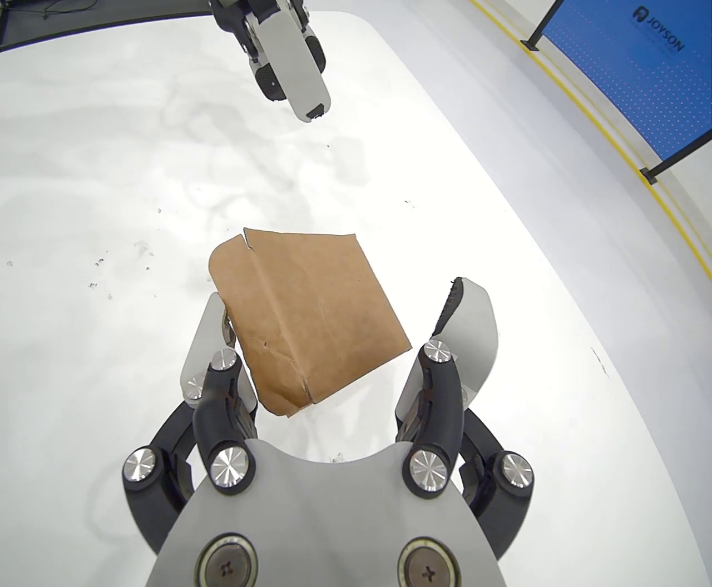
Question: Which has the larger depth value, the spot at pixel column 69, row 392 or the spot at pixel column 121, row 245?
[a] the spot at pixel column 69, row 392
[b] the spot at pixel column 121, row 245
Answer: [b] the spot at pixel column 121, row 245

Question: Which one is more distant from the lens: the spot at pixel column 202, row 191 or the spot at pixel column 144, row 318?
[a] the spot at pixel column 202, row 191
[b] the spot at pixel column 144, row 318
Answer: [a] the spot at pixel column 202, row 191

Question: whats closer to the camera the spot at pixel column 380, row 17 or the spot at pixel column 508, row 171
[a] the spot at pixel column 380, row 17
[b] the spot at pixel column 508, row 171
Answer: [b] the spot at pixel column 508, row 171

